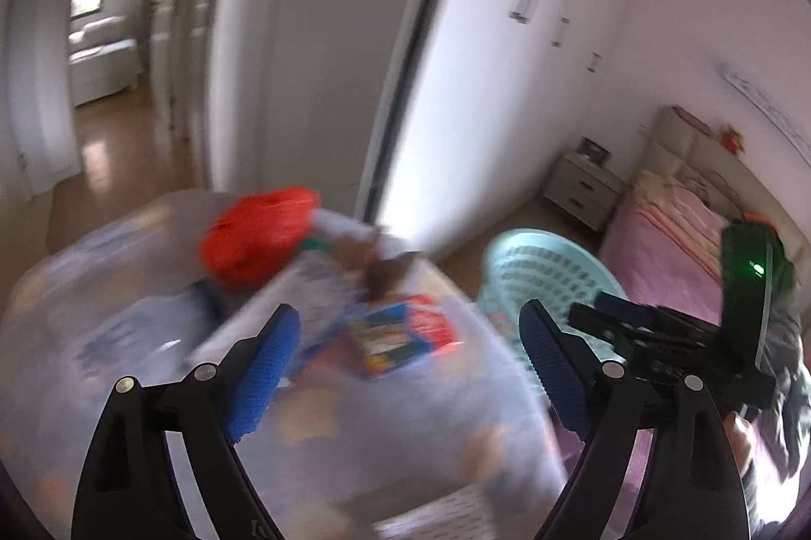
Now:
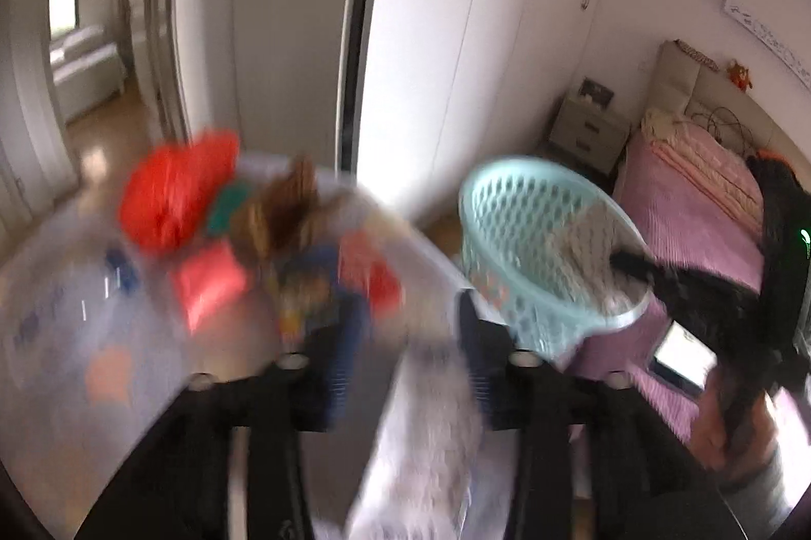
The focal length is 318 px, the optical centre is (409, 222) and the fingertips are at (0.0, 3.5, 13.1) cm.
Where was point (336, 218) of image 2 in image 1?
[404, 278]
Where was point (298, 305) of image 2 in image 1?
[380, 349]
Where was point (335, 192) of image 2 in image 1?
[400, 255]
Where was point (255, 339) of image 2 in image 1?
[342, 375]
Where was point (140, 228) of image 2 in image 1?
[226, 268]
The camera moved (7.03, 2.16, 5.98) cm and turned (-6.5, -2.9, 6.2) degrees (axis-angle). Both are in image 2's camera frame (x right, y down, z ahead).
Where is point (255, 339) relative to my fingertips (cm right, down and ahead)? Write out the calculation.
In image 1: (342, 375)
Lens distortion: too large to triangulate
Depth: about 17.8 cm
Right of the camera: about -10.0 cm
Down from the camera: about 7.6 cm
Offset = (right, down, depth) - fingertips = (-10.0, 7.6, 17.8) - (0.0, 3.5, 13.1) = (-10.0, 4.1, 4.7) cm
If I closed now, would that point be between the fingertips? no
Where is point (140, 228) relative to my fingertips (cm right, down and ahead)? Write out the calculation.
In image 1: (226, 268)
Lens distortion: too large to triangulate
Depth: about 17.3 cm
Right of the camera: about -20.2 cm
Down from the camera: about 0.5 cm
Offset = (right, down, depth) - fingertips = (-20.2, 0.5, 17.3) - (0.0, 3.5, 13.1) = (-20.2, -3.0, 4.2) cm
If I closed now, would that point be between the fingertips? no
